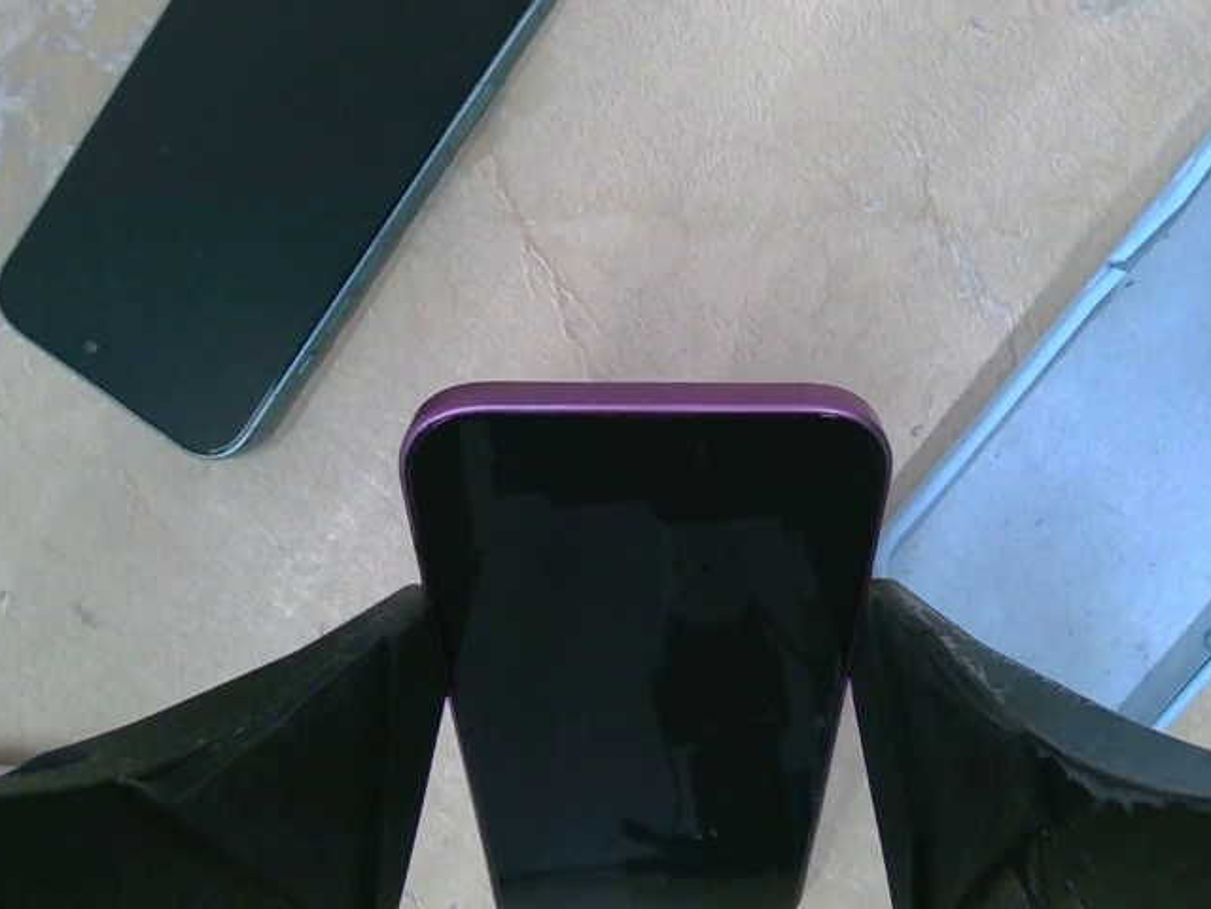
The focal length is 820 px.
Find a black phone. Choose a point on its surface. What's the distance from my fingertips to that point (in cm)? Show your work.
Where the fingertips would meet: pixel (656, 600), depth ≈ 14.8 cm
Black phone: pixel (288, 114), depth ≈ 18.5 cm
Forward = object depth − fingertip depth = 18.5 − 14.8 = 3.7 cm
Right of the fingertips ≈ -8.6 cm
Down from the fingertips ≈ -10.5 cm
Distance = √(forward² + right² + down²) = √(3.7² + (-8.6)² + (-10.5)²) = 14.1 cm
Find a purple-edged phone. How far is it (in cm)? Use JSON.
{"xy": [644, 519], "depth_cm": 12.1}
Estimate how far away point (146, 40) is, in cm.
18.5
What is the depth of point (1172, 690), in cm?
18.8
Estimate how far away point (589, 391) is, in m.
0.118
